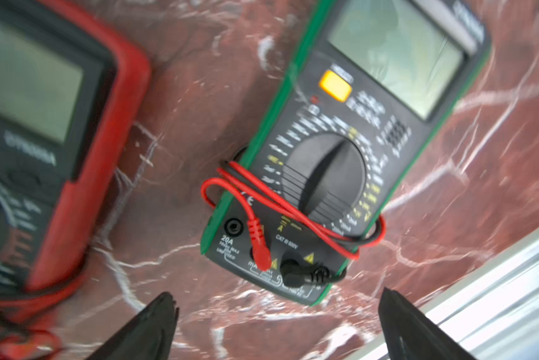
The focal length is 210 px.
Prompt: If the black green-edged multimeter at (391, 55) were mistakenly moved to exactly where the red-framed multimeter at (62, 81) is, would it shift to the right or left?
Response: left

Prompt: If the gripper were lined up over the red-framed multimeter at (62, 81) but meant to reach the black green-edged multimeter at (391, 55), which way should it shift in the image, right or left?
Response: right

